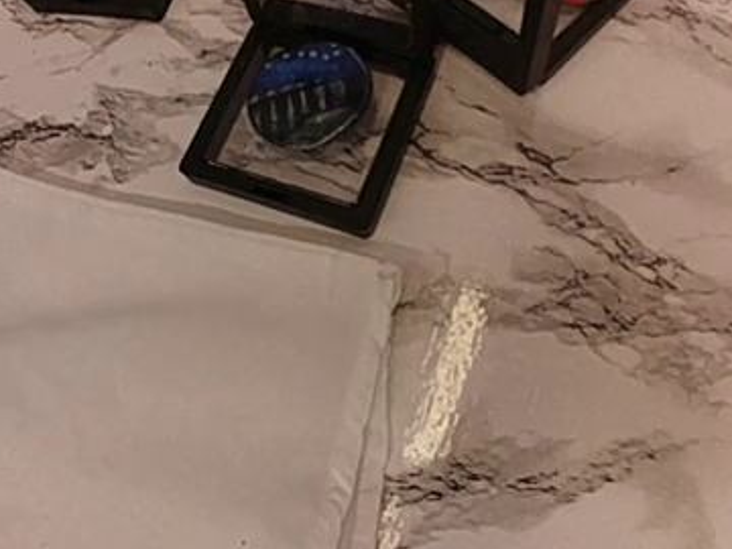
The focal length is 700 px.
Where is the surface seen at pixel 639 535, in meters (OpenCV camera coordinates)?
(0.084, 0.078, 0.192)

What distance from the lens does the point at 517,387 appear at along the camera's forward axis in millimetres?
210

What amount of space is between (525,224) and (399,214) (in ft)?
0.137

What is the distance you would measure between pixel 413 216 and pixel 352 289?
35 mm

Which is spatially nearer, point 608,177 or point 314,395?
point 314,395

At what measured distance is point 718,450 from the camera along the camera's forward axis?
198 mm

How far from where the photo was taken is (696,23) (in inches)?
9.64

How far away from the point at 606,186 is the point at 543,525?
0.368 feet

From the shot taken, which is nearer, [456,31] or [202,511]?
[202,511]

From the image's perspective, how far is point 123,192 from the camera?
0.243m

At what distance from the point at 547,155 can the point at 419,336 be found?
0.077 meters

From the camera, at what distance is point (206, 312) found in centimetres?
22.0

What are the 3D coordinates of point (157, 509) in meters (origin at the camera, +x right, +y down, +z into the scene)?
(-0.064, 0.073, 0.202)

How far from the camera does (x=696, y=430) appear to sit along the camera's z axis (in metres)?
0.200

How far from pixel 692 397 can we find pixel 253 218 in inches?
6.13

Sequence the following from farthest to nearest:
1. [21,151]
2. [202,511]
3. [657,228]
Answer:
1. [21,151]
2. [657,228]
3. [202,511]

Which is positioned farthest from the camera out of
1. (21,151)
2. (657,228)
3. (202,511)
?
(21,151)

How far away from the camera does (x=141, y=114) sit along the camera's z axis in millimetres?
252

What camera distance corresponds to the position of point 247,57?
0.797ft

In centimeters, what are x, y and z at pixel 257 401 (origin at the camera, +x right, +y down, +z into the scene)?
(-3.3, 3.8, 20.8)

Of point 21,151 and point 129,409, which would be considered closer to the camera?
point 129,409

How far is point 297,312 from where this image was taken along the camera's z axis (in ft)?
0.709

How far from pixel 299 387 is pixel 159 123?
115 millimetres
